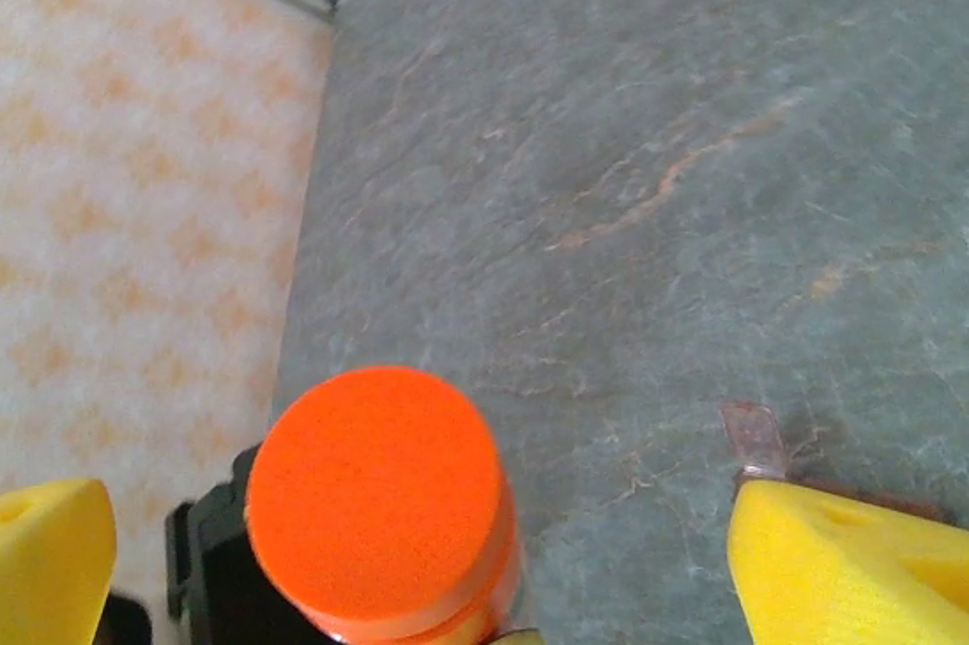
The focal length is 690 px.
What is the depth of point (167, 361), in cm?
74.4
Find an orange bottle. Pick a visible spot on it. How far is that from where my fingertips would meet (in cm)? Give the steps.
Where the fingertips would meet: at (423, 513), depth ~ 9.3 cm
Orange bottle: at (381, 511), depth ~ 13.0 cm
Ahead = object depth - fingertip depth = 13.0 - 9.3 = 3.7 cm
Right of the fingertips ~ -0.8 cm
Down from the fingertips ~ 1.3 cm
Total distance = sqrt(ahead**2 + right**2 + down**2) = sqrt(3.7**2 + (-0.8)**2 + 1.3**2) = 4.0 cm
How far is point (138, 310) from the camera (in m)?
0.727
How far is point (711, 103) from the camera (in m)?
0.415
